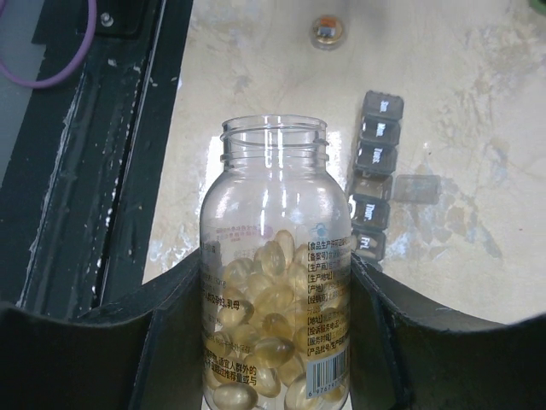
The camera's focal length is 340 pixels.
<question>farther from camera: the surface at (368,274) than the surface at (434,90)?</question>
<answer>no</answer>
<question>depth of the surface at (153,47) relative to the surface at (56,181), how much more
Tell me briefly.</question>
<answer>Depth difference is 52 millimetres.</answer>
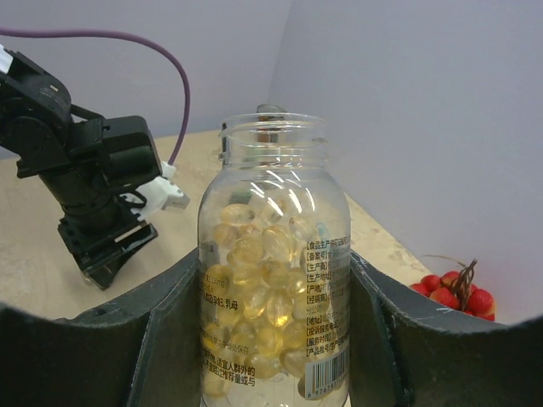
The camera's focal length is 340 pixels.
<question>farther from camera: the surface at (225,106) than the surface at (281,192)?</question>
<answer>yes</answer>
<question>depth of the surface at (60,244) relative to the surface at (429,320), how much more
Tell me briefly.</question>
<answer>Depth difference is 456 millimetres.</answer>
